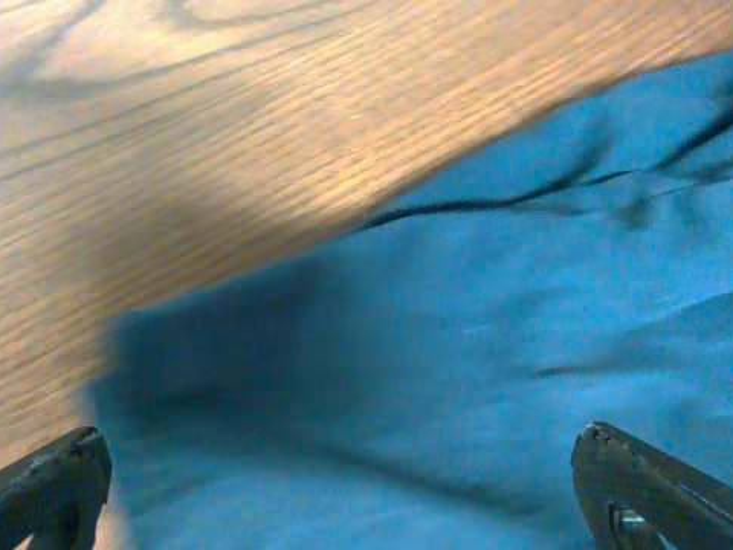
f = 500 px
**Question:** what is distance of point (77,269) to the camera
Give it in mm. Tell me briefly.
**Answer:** From the lens, point (77,269) is about 220 mm away.

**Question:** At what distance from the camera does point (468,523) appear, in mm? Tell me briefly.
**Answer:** Point (468,523) lies at roughly 209 mm from the camera.

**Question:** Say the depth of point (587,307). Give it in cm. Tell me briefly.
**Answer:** The camera is separated from point (587,307) by 24.1 cm.

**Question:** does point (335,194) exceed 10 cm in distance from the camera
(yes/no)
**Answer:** yes

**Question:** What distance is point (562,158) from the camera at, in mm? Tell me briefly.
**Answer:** Seen from the camera, point (562,158) lies at a depth of 265 mm.

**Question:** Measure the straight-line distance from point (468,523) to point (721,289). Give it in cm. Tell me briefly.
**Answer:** Straight-line distance, point (468,523) to point (721,289): 17.2 cm.

